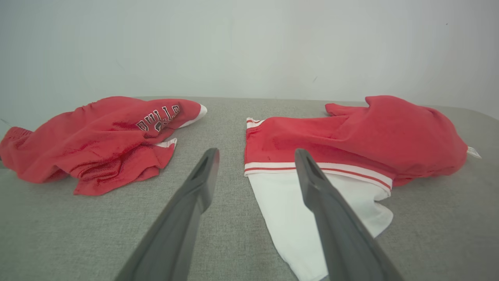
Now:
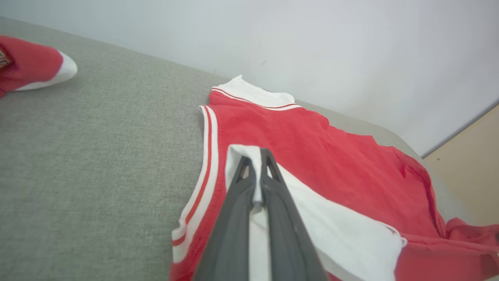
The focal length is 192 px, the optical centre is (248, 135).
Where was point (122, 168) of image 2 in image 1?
[241, 156]
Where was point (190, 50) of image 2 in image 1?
[254, 86]
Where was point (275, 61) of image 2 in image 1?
[326, 74]
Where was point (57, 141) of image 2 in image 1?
[207, 147]
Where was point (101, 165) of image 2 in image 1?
[231, 155]
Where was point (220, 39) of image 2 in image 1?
[275, 71]
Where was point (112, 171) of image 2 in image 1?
[237, 158]
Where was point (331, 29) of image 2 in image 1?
[371, 31]
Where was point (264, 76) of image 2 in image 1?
[318, 90]
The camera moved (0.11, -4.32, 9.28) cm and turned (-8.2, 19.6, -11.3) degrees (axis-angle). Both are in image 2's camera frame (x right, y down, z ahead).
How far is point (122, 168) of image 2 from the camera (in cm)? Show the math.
Match in image 1: (241, 156)
Lens distortion: small
With the camera's turn undone = (241, 156) rotated by (8.2, -19.6, 11.3) degrees = (171, 120)
Shift in x = 171 − 122 = 49 px
Pixels from centre = 171 − 248 = -77 px
Depth = (focal length × move right − pixels from centre × move ahead) ÷ shift = (192 × 0.11 − (-77) × 9.28) ÷ 49 = (21.12 − (-714.56)) ÷ 49 = 735.68 ÷ 49 = 15.0 cm
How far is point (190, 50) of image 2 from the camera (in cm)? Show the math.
Match in image 1: (254, 86)
Lens distortion: small
With the camera's turn undone = (254, 86) rotated by (8.2, -19.6, 11.3) degrees = (199, 48)
Shift in x = 199 − 190 = 9 px, too small to triangulate
Depth ≈ 46.1 cm
